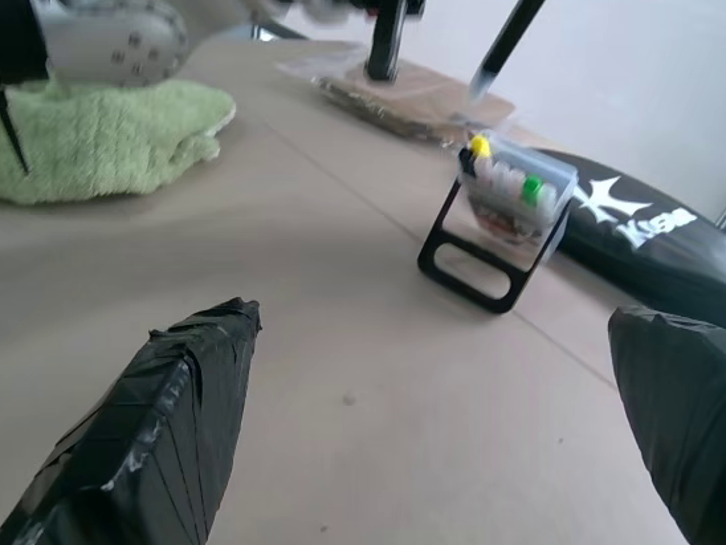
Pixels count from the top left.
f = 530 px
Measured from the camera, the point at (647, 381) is 85 mm away.
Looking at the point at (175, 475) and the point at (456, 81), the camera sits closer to the point at (175, 475).
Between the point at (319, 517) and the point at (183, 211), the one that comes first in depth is the point at (319, 517).
